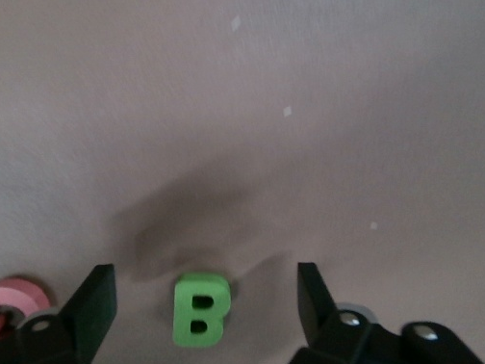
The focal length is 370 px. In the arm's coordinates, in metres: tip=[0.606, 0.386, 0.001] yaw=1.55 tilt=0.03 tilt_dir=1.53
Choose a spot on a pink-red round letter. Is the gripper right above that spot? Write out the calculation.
Pink-red round letter: pixel (9, 301)
Going straight down, the gripper lands at: (205, 274)
Offset right in the picture ~ -0.084 m
Offset up in the picture ~ -0.008 m
Picture right, in the arm's axes = (cos(yaw), sin(yaw)) = (cos(1.55), sin(1.55)) = (0.021, 1.000)
Picture up, in the arm's axes = (-sin(yaw), cos(yaw)) = (-1.000, 0.021)
Move = offset right * picture right + offset up * picture up = -0.084 * (0.021, 1.000) + (-0.008) * (-1.000, 0.021) = (0.006, -0.084) m
New position = tip + move = (0.606, 0.386) + (0.006, -0.084) = (0.612, 0.302) m
Distance to move = sqrt(0.006**2 + (-0.084)**2) = 0.084 m
Lined up (within 0.02 m)? 0.084 >= 0.02, so no
